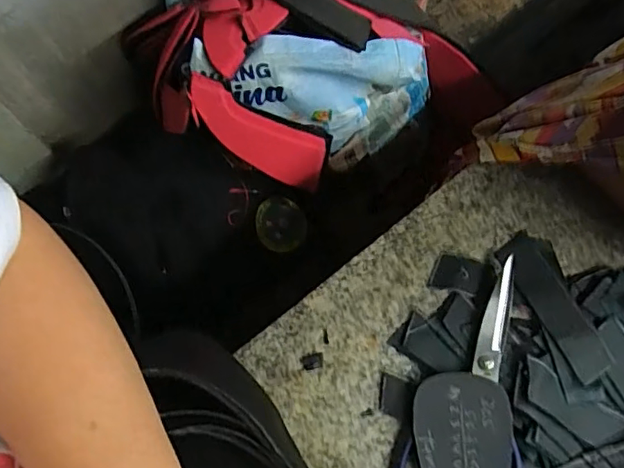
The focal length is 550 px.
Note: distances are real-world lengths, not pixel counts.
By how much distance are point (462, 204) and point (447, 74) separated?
0.355 metres

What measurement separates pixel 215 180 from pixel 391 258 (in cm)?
29.7

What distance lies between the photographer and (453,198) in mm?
457

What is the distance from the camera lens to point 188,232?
0.638 m

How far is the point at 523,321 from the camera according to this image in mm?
426

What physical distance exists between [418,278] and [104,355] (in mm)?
248

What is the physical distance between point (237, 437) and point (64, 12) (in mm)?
549

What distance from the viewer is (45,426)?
0.882ft

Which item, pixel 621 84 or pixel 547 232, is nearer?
pixel 621 84

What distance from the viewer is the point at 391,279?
43.6 centimetres

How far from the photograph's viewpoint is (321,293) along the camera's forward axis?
0.433 m

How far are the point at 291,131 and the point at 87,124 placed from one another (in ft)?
1.195

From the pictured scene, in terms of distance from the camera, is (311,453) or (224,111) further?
(224,111)

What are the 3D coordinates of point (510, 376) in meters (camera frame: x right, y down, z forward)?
(0.139, 0.099, 0.399)

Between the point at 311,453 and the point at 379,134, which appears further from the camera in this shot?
the point at 379,134

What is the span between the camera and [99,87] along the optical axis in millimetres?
765

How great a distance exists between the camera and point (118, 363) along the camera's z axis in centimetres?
28.9

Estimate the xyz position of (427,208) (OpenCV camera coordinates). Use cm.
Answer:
(9.4, -2.3, 45.2)

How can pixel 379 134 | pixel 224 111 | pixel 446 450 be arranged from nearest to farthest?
pixel 446 450
pixel 224 111
pixel 379 134

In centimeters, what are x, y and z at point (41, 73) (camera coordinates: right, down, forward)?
(-34.5, -20.6, 68.3)

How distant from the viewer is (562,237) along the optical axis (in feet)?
1.483

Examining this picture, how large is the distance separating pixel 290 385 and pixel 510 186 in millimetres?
241

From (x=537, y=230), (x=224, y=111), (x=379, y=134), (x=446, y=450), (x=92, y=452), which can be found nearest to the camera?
(x=92, y=452)
